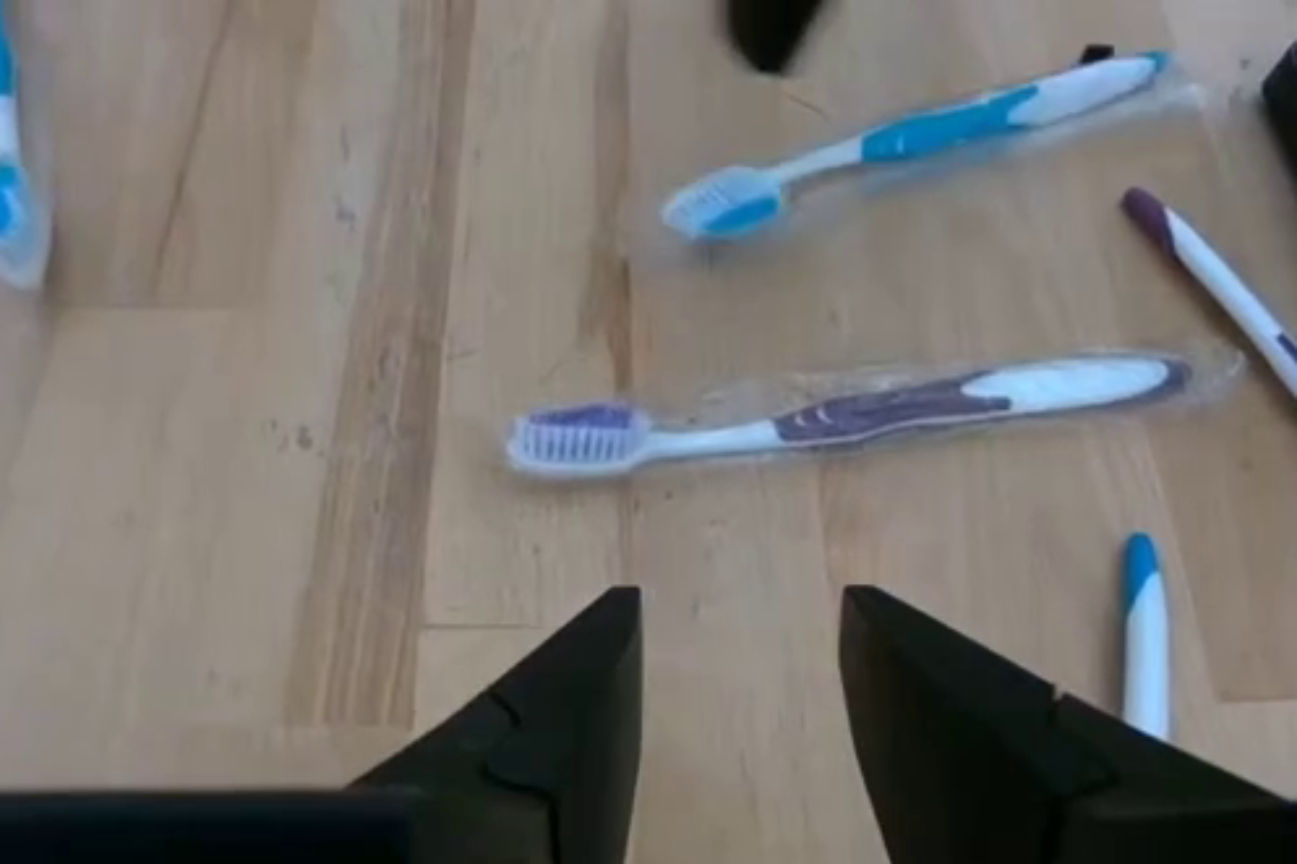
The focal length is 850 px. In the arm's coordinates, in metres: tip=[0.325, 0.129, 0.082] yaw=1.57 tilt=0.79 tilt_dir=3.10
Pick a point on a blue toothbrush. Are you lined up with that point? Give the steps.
Blue toothbrush: pixel (726, 204)
Where the gripper would land if lowered vertically: (689, 718)
Offset right in the image: about 0.010 m
Offset up in the image: about 0.131 m
Image right, in the arm's axes = (cos(yaw), sin(yaw)) = (cos(1.57), sin(1.57)) = (0.001, 1.000)
Image up, in the arm's axes = (-sin(yaw), cos(yaw)) = (-1.000, 0.001)
Move = offset right * image right + offset up * image up = 0.010 * (0.001, 1.000) + 0.131 * (-1.000, 0.001) = (-0.131, 0.010) m
New position = tip + move = (0.325, 0.129) + (-0.131, 0.010) = (0.194, 0.139) m
Length of the move = sqrt((-0.131)^2 + 0.010^2) = 0.131 m
Lined up (within 0.02 m)? 0.131 >= 0.02, so no
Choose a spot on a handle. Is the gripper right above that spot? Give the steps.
Handle: pixel (1099, 82)
Where the gripper would land if lowered vertically: (689, 718)
Offset right in the image: about 0.131 m
Offset up in the image: about 0.195 m
Image right, in the arm's axes = (cos(yaw), sin(yaw)) = (cos(1.57), sin(1.57)) = (0.001, 1.000)
Image up, in the arm's axes = (-sin(yaw), cos(yaw)) = (-1.000, 0.001)
Move = offset right * image right + offset up * image up = 0.131 * (0.001, 1.000) + 0.195 * (-1.000, 0.001) = (-0.195, 0.131) m
New position = tip + move = (0.325, 0.129) + (-0.195, 0.131) = (0.130, 0.260) m
Length of the move = sqrt((-0.195)^2 + 0.131^2) = 0.235 m
Lined up (within 0.02 m)? 0.235 >= 0.02, so no
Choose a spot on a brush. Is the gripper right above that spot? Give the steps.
Brush: pixel (588, 442)
Where the gripper would land if lowered vertically: (689, 718)
Offset right in the image: about -0.024 m
Offset up in the image: about 0.058 m
Image right, in the arm's axes = (cos(yaw), sin(yaw)) = (cos(1.57), sin(1.57)) = (0.001, 1.000)
Image up, in the arm's axes = (-sin(yaw), cos(yaw)) = (-1.000, 0.001)
Move = offset right * image right + offset up * image up = -0.024 * (0.001, 1.000) + 0.058 * (-1.000, 0.001) = (-0.058, -0.024) m
New position = tip + move = (0.325, 0.129) + (-0.058, -0.024) = (0.267, 0.105) m
Length of the move = sqrt((-0.058)^2 + (-0.024)^2) = 0.063 m
Lined up (within 0.02 m)? 0.063 >= 0.02, so no
